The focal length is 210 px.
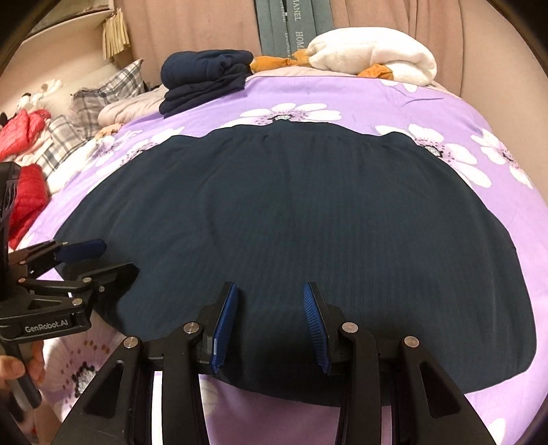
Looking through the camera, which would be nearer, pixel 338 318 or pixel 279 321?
pixel 338 318

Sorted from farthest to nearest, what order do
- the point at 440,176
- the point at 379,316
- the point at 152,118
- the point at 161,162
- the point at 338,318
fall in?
1. the point at 152,118
2. the point at 161,162
3. the point at 440,176
4. the point at 379,316
5. the point at 338,318

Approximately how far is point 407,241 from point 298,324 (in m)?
0.101

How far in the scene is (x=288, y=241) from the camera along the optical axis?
14.9cm

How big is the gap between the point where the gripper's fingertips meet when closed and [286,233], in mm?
46

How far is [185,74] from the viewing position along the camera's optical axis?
19.36 inches

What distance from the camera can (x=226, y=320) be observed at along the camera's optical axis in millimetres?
89

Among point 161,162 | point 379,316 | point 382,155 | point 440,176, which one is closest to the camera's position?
point 379,316

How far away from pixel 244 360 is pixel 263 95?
2.045 ft

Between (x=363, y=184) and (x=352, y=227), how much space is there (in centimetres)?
5.1

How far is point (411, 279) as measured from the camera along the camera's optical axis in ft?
0.387

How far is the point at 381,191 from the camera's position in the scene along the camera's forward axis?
168 millimetres

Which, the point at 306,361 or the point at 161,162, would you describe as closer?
the point at 306,361

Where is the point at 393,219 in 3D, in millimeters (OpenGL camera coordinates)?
(95, 12, -150)

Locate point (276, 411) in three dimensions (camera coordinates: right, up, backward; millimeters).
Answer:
(1, -99, -87)

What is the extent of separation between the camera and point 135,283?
0.457 feet

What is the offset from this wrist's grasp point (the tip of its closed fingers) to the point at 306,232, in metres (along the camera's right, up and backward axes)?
(0.022, 0.038, -0.024)

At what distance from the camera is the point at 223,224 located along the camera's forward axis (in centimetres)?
16.8

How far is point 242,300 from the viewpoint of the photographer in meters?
0.124

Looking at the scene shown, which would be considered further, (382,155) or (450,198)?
(382,155)

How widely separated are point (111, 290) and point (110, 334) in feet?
0.155

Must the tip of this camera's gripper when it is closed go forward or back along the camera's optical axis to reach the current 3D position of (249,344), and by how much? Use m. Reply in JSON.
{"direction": "back", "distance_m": 0.023}

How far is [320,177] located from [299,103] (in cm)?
37.0

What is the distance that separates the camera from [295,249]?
0.144m

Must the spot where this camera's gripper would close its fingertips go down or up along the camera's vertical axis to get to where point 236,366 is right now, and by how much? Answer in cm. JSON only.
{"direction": "down", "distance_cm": 3.6}

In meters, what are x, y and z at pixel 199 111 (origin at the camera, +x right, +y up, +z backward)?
(-0.219, 0.362, -0.517)

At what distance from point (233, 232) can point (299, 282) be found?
0.215 ft
